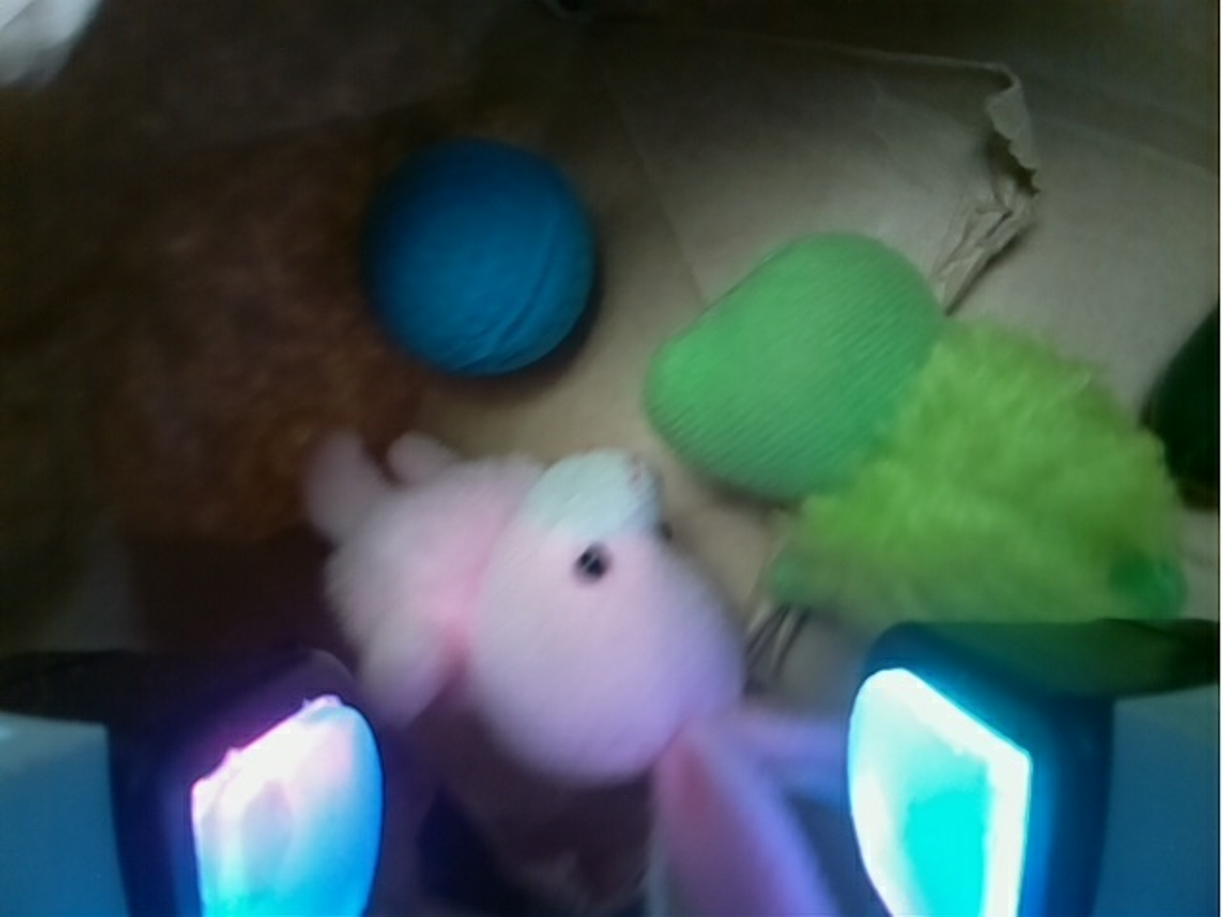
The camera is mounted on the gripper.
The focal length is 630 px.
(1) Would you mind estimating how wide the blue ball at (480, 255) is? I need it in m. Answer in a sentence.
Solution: The physical width of the blue ball at (480, 255) comes out to 0.040 meters.
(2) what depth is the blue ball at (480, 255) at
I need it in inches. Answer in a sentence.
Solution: The estimated depth of the blue ball at (480, 255) from the camera is 3.9 inches.
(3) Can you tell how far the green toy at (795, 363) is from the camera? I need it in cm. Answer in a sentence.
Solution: The green toy at (795, 363) is at a depth of 7.2 centimeters.
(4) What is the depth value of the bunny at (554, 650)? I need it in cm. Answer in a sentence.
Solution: Seen from the camera, the bunny at (554, 650) lies at a depth of 7.6 centimeters.
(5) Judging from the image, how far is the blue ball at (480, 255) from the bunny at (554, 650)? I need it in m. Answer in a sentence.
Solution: From the blue ball at (480, 255) to the bunny at (554, 650) it is 0.062 meters.
